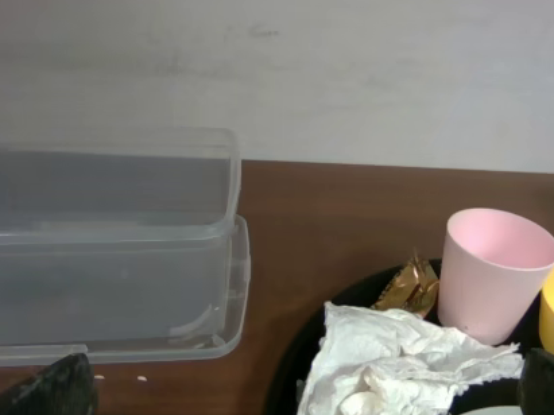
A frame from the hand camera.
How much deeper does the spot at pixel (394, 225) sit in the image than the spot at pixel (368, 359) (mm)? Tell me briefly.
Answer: Roughly 218 millimetres.
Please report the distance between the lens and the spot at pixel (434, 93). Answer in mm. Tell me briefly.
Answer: Depth: 575 millimetres.
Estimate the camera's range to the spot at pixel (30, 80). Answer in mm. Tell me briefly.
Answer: Roughly 590 millimetres.
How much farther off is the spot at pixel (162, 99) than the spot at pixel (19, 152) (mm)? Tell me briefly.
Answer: Roughly 192 millimetres farther from the camera.
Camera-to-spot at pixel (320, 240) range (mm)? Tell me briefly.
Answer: 455 millimetres, roughly.
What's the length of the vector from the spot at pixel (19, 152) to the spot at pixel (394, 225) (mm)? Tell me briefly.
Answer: Looks like 374 millimetres.
